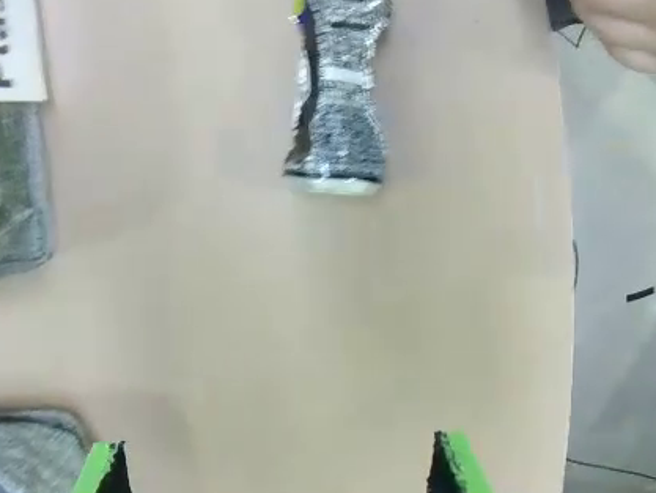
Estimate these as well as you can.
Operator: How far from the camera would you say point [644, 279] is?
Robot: around 124.8 cm
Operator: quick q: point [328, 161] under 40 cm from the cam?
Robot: yes
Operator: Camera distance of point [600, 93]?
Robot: around 118.2 cm
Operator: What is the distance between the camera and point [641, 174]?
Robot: around 121.3 cm
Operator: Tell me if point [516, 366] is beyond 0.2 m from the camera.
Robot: yes
